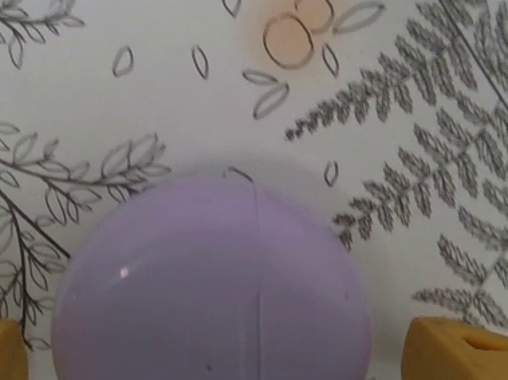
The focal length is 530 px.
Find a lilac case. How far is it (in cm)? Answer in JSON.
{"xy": [211, 303], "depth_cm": 7.8}
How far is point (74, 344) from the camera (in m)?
0.080
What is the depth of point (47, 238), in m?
0.094
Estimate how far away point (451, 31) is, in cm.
8.7
